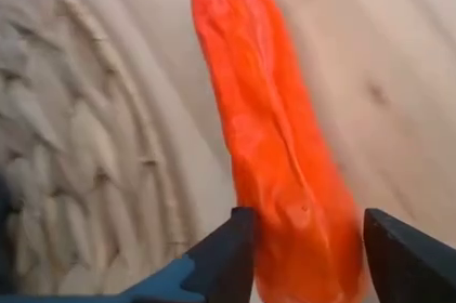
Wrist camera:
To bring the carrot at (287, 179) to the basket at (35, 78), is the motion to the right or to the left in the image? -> Left
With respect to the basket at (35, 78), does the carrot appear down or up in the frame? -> Down
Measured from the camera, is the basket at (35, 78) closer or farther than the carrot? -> Farther
